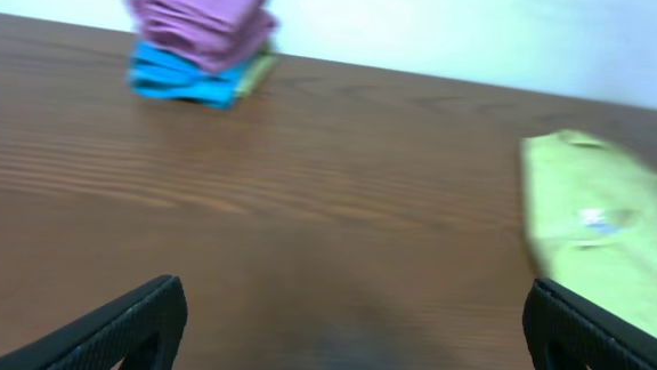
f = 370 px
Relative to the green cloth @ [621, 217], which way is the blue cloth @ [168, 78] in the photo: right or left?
left
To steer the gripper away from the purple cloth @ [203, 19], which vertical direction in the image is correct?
down
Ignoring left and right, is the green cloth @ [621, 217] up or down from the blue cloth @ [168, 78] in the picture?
down
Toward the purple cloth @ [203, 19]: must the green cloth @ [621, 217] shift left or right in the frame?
left
